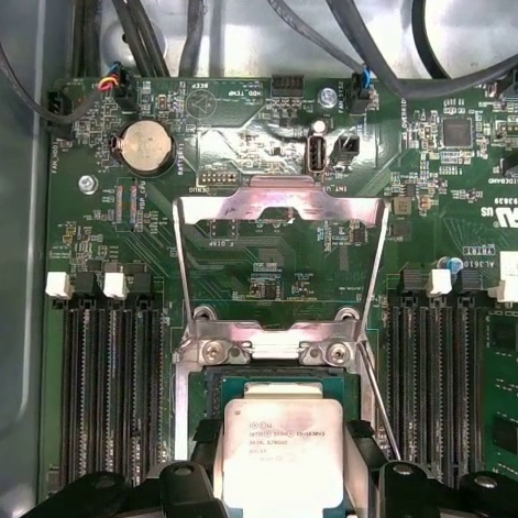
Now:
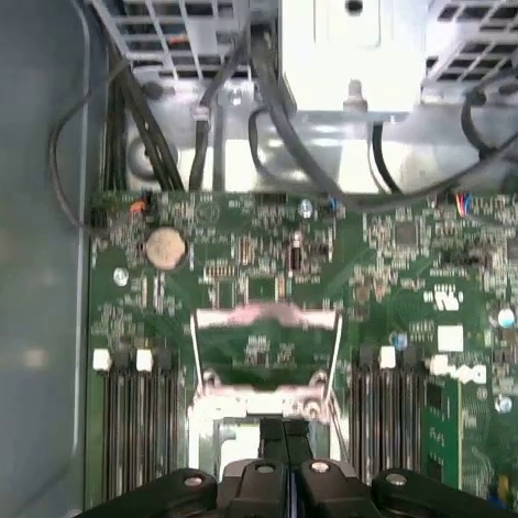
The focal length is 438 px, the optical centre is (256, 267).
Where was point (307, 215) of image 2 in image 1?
[329, 106]
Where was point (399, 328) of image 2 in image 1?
[450, 251]
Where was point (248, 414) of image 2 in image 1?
[252, 359]
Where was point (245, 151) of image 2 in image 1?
[250, 40]
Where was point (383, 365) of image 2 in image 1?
[435, 292]
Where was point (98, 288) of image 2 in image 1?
[59, 200]
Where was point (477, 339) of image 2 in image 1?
out of view
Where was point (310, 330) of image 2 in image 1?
[335, 251]
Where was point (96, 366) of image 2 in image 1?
[50, 293]
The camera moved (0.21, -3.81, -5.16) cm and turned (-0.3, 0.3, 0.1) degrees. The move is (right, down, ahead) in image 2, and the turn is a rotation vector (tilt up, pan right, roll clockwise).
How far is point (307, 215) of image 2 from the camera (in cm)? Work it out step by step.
In image 1: (329, 106)
Lens distortion: small
Without the rotation = (329, 106) rotated by (0.3, -0.3, -0.1) degrees = (327, 103)
Disparity in y = 103 - 215 = -112 px
Pixels from centre = 103 - 267 = -164 px
Depth = (focal length * move down - pixels from centre * move ahead) / disparity = (438 * (-3.81) - (-164) * (-5.16)) / (-112) = (-1668.78 - 846.24) / (-112) = -2515.02 / (-112) = 22.5 cm
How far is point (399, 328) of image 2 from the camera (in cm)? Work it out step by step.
In image 1: (450, 251)
Lens distortion: small
Without the rotation = (450, 251) rotated by (0.3, -0.3, -0.1) degrees = (447, 248)
Disparity in y = 248 - 328 = -80 px
Pixels from centre = 248 - 267 = -19 px
Depth = (focal length * move down - pixels from centre * move ahead) / disparity = (438 * (-3.81) - (-19) * (-5.16)) / (-80) = (-1668.78 - 98.04) / (-80) = -1766.82 / (-80) = 22.1 cm
